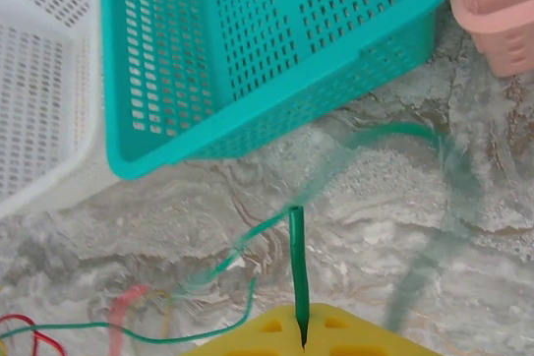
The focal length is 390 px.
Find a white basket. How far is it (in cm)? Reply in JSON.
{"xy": [26, 67], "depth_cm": 51.8}
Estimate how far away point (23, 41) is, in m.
0.53
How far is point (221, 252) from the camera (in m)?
0.34
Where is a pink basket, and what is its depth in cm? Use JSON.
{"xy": [532, 3], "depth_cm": 16.3}
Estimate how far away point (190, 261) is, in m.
0.36
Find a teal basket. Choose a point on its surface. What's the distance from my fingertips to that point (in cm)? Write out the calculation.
Where the fingertips would meet: pixel (303, 325), depth ≈ 9.3 cm
Teal basket: pixel (235, 42), depth ≈ 38.2 cm
Forward = object depth − fingertip depth = 38.2 − 9.3 = 28.9 cm
Right of the fingertips ≈ -6.5 cm
Down from the fingertips ≈ -17.3 cm
Total distance = √(forward² + right² + down²) = √(28.9² + (-6.5)² + (-17.3)²) = 34.3 cm
